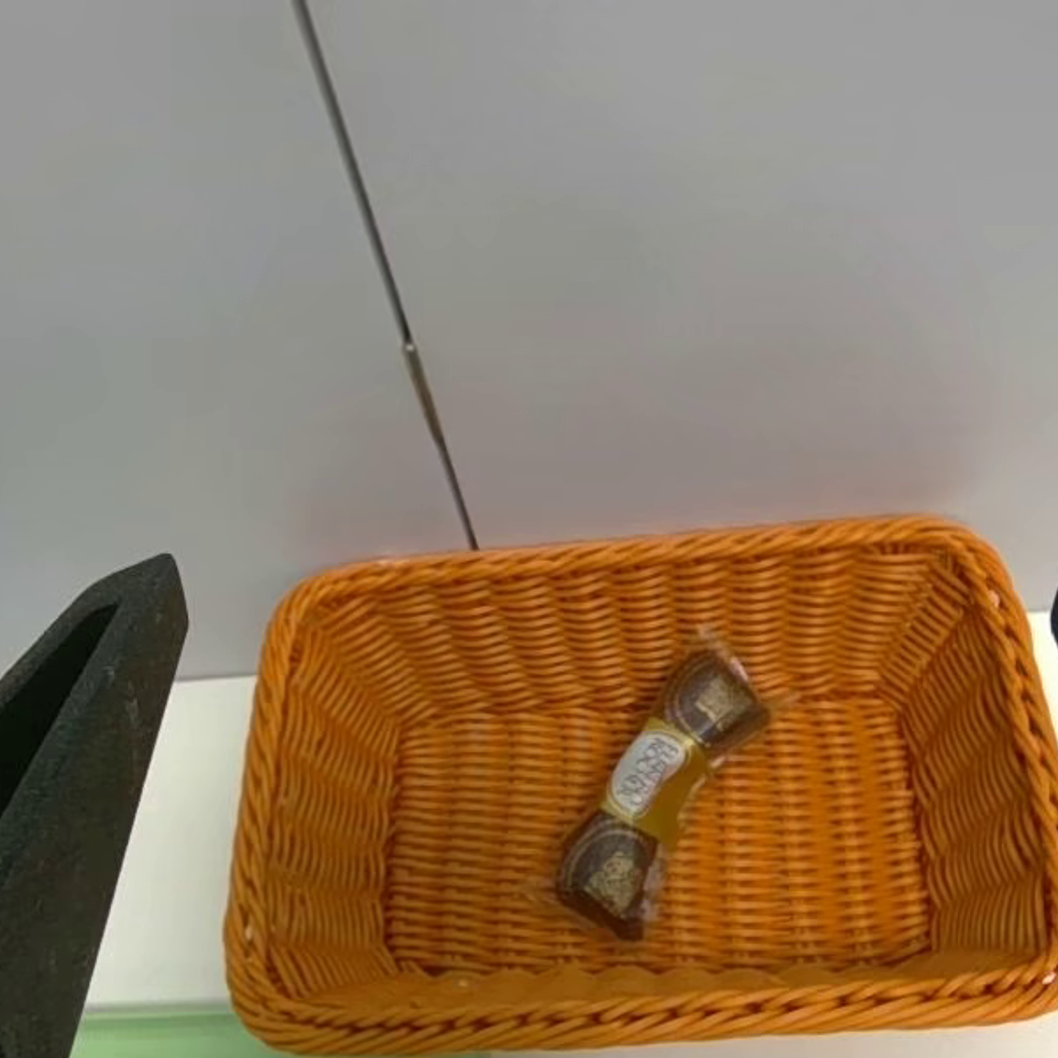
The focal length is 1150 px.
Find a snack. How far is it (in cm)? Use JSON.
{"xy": [707, 717], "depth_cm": 45.7}
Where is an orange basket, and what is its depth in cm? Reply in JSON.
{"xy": [879, 890], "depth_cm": 45.5}
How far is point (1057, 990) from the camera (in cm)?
35.7
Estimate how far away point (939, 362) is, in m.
0.393
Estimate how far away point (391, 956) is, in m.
0.472
